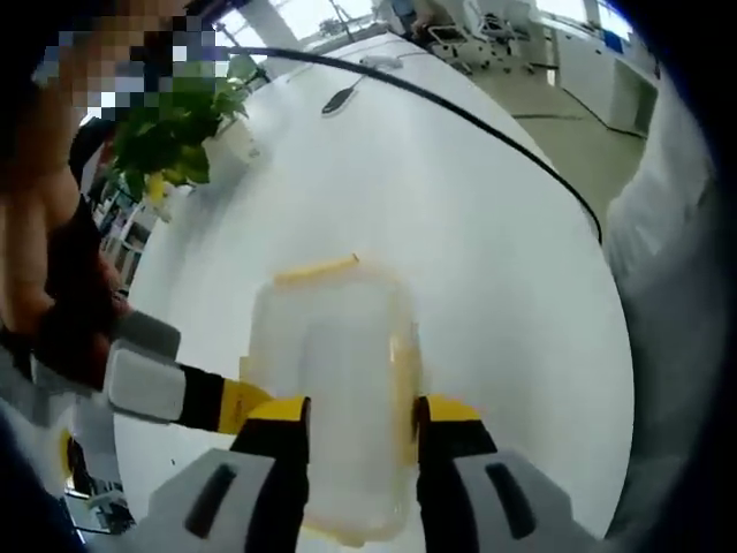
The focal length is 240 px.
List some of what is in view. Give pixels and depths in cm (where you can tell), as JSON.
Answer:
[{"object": "potted plant", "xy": [184, 121]}, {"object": "white table", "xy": [461, 230], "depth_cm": 20.7}, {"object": "clear container", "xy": [332, 392]}]

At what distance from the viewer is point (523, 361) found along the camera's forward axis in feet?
0.480

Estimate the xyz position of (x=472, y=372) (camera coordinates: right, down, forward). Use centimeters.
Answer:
(8.0, 6.4, 15.9)

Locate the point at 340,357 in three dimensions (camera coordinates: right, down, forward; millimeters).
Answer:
(-21, 62, 203)

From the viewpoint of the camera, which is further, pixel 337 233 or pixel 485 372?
pixel 337 233

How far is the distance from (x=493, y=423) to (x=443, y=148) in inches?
11.68

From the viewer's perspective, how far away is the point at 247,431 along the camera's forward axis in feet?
0.228

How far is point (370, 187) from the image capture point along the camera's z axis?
0.892 feet

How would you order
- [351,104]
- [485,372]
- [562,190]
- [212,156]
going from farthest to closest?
[351,104] > [212,156] > [562,190] > [485,372]

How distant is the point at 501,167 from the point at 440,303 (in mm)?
174

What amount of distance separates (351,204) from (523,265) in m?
0.194

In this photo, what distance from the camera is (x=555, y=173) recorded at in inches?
7.32

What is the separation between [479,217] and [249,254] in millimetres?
291

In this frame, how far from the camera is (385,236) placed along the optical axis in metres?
0.235

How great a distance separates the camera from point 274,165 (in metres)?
0.397

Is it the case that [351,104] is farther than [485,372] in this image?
Yes

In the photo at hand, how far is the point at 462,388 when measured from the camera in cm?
15.7

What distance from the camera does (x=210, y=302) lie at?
1.019 feet
